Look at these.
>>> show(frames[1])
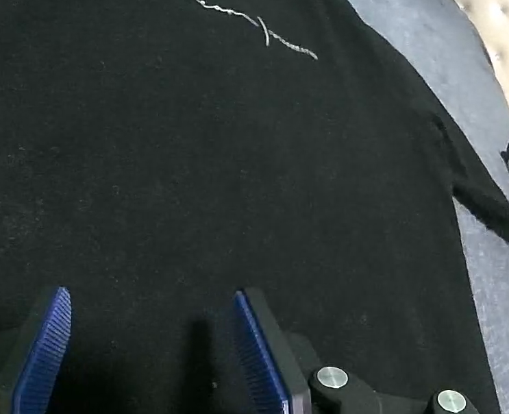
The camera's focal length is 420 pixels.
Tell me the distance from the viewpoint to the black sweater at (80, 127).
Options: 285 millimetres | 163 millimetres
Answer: 163 millimetres
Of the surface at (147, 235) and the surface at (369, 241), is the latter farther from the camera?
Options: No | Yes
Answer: Yes
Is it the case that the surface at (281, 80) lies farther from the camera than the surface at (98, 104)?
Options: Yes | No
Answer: Yes
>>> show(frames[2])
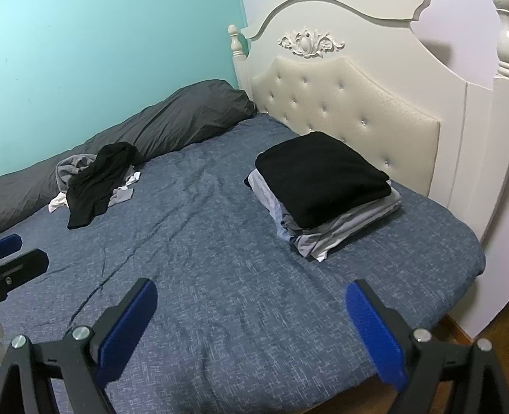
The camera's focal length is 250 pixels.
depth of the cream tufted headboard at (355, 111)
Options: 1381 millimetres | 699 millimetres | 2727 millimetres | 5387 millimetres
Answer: 699 millimetres
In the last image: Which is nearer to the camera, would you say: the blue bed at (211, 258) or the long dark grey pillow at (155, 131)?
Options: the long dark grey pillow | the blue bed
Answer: the blue bed
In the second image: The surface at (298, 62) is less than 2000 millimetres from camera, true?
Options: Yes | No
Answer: Yes
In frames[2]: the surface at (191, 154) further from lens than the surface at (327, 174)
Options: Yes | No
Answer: Yes
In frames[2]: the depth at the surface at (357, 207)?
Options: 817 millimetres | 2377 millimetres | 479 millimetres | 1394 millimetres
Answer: 479 millimetres
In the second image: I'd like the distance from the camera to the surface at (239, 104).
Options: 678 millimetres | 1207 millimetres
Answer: 1207 millimetres
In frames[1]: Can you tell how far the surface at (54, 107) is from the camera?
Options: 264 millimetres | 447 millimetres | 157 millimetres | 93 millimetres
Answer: 157 millimetres
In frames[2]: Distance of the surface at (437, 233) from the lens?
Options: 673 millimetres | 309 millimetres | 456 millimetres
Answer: 456 millimetres
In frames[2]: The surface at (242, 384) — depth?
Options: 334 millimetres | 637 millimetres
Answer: 334 millimetres
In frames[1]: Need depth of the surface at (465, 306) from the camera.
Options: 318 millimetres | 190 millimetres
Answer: 318 millimetres
